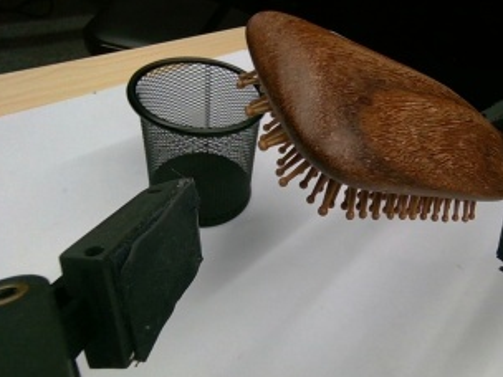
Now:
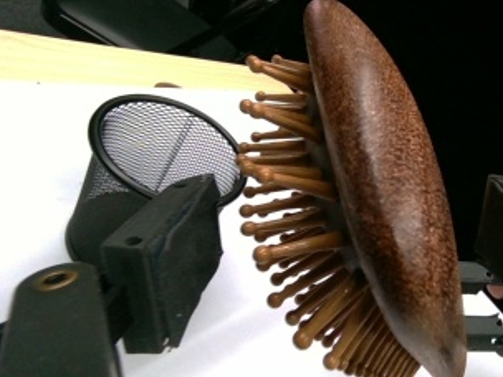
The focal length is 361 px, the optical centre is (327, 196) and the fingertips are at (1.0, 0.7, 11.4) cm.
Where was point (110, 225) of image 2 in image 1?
[175, 165]
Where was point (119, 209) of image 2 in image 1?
[180, 148]
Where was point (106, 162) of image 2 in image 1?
[152, 118]
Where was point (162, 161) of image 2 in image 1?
[201, 105]
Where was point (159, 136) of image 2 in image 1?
[189, 87]
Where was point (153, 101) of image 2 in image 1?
[172, 63]
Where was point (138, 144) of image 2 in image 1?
[174, 98]
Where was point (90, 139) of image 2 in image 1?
[132, 105]
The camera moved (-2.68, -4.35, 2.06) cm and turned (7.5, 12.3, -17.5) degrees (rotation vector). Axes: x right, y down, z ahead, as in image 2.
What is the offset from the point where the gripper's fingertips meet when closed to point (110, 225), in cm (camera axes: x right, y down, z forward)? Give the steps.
Match in image 1: (175, 165)
Lens distortion: small
With the camera's turn undone = (175, 165) rotated by (-7.5, -12.3, 17.5) degrees = (88, 149)
Parallax in y = 149 − 225 = -76 px
Pixels from centre = 149 − 196 = -47 px
Depth = (focal length × move down − pixels from centre × move ahead) ÷ parallax = (361 × (-4.35) − (-47) × 2.06) ÷ (-76) = (-1570.35 − (-96.82)) ÷ (-76) = -1473.53 ÷ (-76) = 19.4 cm
Right of the camera = (x − centre x) × depth ÷ focal length = (110 − 327) × 19.4 ÷ 361 = -11.7 cm
Down from the camera = (y − centre y) × depth ÷ focal length = (225 − 196) × 19.4 ÷ 361 = 1.6 cm
From the fingertips = (right, down, depth) − fingertips = (-11.7, 1.6, 19.4) − (1.0, 0.7, 11.4) = (-12.7, 0.9, 8.0) cm
Between the fingers? no
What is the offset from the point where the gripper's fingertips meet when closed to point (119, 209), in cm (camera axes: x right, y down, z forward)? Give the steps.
Match in image 1: (180, 148)
Lens distortion: small
With the camera's turn undone = (180, 148) rotated by (-7.5, -12.3, 17.5) degrees = (101, 134)
Parallax in y = 134 − 209 = -75 px
Pixels from centre = 134 − 196 = -62 px
Depth = (focal length × move down − pixels from centre × move ahead) ÷ parallax = (361 × (-4.35) − (-62) × 2.06) ÷ (-75) = (-1570.35 − (-127.72)) ÷ (-75) = -1442.63 ÷ (-75) = 19.2 cm
Right of the camera = (x − centre x) × depth ÷ focal length = (119 − 327) × 19.2 ÷ 361 = -11.1 cm
Down from the camera = (y − centre y) × depth ÷ focal length = (209 − 196) × 19.2 ÷ 361 = 0.7 cm
From the fingertips = (right, down, depth) − fingertips = (-11.1, 0.7, 19.2) − (1.0, 0.7, 11.4) = (-12.1, 0.0, 7.8) cm
Between the fingers? no
